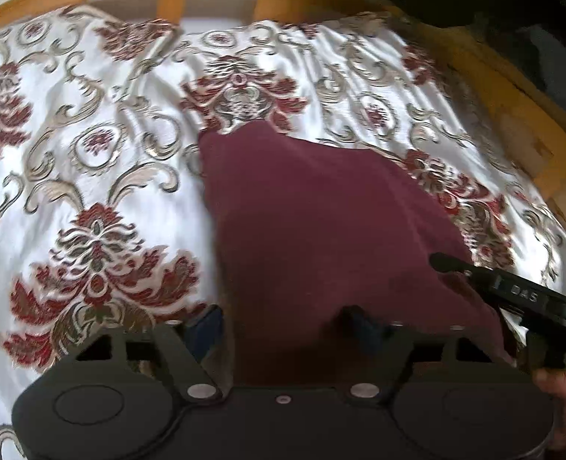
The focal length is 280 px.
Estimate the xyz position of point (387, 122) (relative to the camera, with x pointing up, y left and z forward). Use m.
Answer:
(0.153, -0.146, 0.351)

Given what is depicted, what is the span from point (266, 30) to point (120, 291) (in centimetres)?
46.3

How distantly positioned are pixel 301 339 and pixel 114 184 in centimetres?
20.2

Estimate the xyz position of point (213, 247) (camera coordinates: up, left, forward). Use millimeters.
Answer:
(-13, 52, 203)

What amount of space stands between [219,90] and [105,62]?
210 millimetres

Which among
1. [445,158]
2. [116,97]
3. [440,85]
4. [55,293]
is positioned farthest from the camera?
[440,85]

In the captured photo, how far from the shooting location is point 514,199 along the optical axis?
0.291 metres

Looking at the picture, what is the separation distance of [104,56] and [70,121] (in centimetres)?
16.5

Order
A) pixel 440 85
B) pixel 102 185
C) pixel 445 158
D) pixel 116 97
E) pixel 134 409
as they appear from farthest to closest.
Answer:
pixel 440 85 > pixel 445 158 > pixel 116 97 > pixel 102 185 > pixel 134 409

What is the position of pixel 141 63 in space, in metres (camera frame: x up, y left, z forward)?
(0.236, 0.197, 0.301)

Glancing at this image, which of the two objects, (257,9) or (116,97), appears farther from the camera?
(257,9)

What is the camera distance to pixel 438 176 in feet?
0.978

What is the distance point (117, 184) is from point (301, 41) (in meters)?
0.361

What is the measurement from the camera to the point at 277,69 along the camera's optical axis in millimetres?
343

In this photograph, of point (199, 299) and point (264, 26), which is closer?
point (199, 299)

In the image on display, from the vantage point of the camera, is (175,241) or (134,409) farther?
(175,241)

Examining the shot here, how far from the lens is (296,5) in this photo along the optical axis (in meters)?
0.432

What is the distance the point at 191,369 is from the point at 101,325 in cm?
12.4

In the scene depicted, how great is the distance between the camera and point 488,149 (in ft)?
1.214

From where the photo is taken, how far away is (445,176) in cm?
30.1

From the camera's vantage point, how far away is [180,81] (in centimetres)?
29.8

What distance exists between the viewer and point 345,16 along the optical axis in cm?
47.2

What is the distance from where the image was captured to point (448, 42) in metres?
0.421
